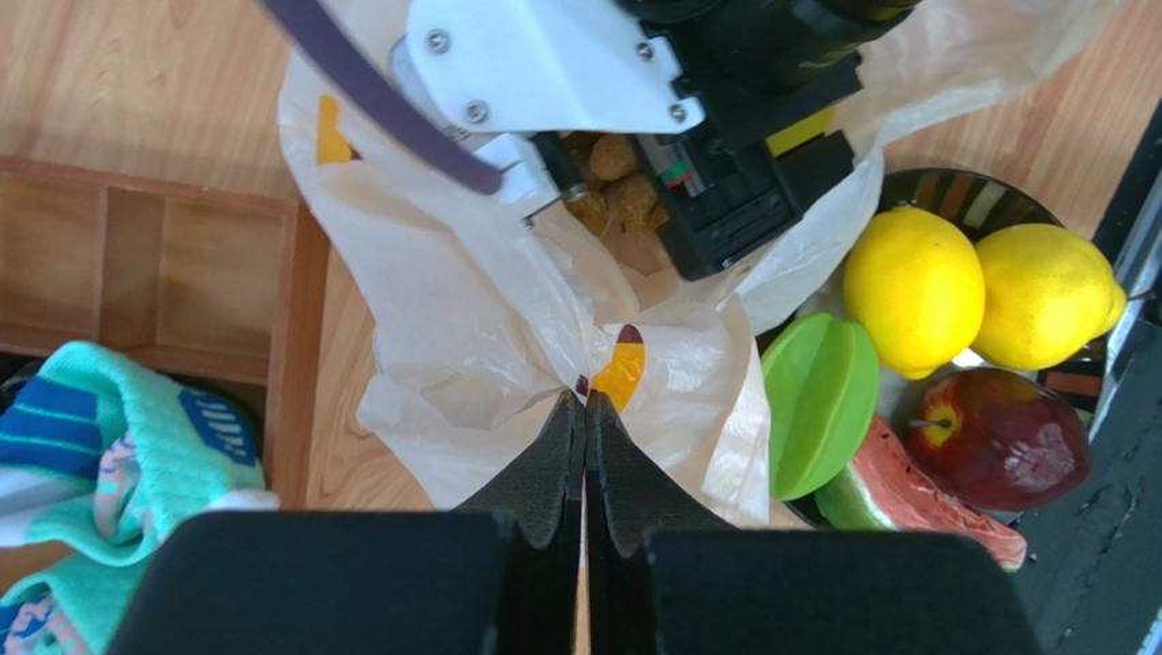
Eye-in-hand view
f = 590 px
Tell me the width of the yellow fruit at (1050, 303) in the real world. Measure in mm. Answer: 68 millimetres
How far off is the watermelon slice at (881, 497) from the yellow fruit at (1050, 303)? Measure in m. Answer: 0.125 metres
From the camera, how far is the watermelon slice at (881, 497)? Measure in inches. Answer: 11.9 inches
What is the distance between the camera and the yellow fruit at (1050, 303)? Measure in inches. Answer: 11.2 inches
